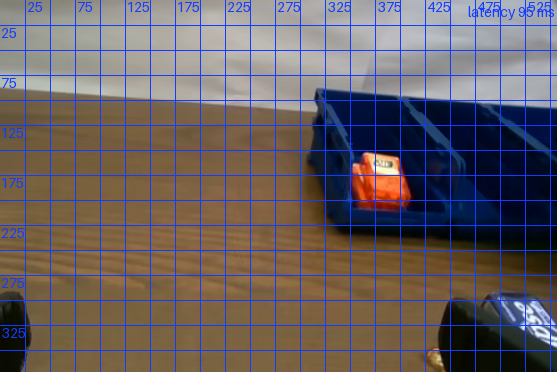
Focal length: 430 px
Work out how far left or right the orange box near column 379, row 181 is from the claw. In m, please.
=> right 0.124 meters
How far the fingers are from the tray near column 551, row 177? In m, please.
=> 0.409 meters
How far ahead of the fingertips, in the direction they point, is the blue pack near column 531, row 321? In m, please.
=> 0.154 meters
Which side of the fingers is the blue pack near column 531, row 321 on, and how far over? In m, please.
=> right 0.201 meters
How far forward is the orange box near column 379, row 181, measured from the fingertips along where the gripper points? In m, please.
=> 0.282 meters
